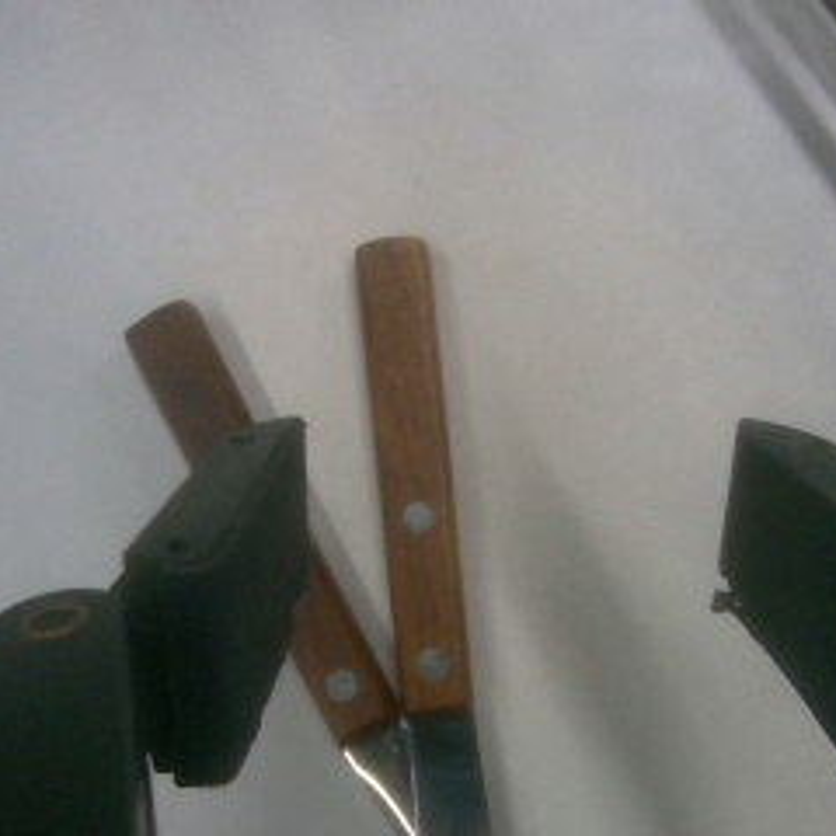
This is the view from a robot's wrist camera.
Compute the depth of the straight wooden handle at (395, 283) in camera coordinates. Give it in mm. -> approx. 161 mm
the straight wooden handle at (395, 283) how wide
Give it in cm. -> approx. 1.4 cm
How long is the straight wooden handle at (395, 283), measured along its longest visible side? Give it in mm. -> approx. 95 mm
